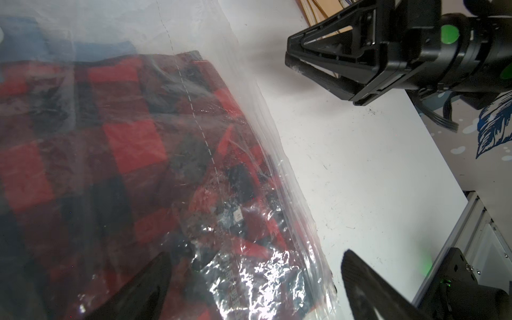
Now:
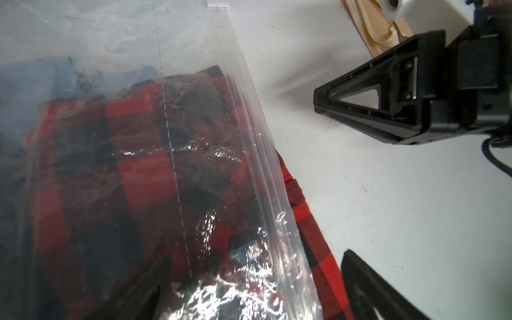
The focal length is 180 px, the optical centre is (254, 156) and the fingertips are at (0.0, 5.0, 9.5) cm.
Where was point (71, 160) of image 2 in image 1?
[48, 120]
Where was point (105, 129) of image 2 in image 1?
[87, 94]
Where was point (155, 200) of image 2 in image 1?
[145, 164]
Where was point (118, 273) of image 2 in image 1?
[109, 232]
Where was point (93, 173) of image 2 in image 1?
[75, 134]
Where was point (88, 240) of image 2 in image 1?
[75, 200]
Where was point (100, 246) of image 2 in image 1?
[89, 206]
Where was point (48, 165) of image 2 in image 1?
[20, 123]
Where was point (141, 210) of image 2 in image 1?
[130, 173]
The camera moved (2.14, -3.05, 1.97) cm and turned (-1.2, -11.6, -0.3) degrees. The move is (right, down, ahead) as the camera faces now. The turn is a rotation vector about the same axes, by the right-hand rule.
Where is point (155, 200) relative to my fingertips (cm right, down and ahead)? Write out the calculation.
Match in image 1: (145, 164)
Lens distortion: small
Without the rotation = (145, 164) rotated by (1.2, 11.6, 0.3) degrees = (190, 159)
Shift in y = 159 − 200 = -41 px
Pixels from centre = 159 − 156 = 3 px
Depth = (focal length × move down − pixels from centre × move ahead) / shift = (180 × (-3.05) − 3 × 1.97) / (-41) = (-549 − 5.91) / (-41) = -554.91 / (-41) = 13.5 cm
Right of the camera ≈ -7.5 cm
Down from the camera ≈ 3.1 cm
From the fingertips = (right, down, depth) − fingertips = (-7.5, 3.1, 13.5) − (0.0, 5.0, 9.5) = (-7.5, -1.9, 4.0) cm
Between the fingers? no
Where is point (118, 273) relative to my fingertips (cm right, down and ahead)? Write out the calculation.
Match in image 1: (109, 232)
Lens distortion: small
Without the rotation = (109, 232) rotated by (1.2, 11.6, 0.3) degrees = (162, 218)
Shift in y = 218 − 273 = -55 px
Pixels from centre = 218 − 156 = 62 px
Depth = (focal length × move down − pixels from centre × move ahead) / shift = (180 × (-3.05) − 62 × 1.97) / (-55) = (-549 − 122.14) / (-55) = -671.14 / (-55) = 12.2 cm
Right of the camera ≈ -9.3 cm
Down from the camera ≈ 7.5 cm
From the fingertips = (right, down, depth) − fingertips = (-9.3, 7.5, 12.2) − (0.0, 5.0, 9.5) = (-9.3, 2.5, 2.7) cm
Between the fingers? no
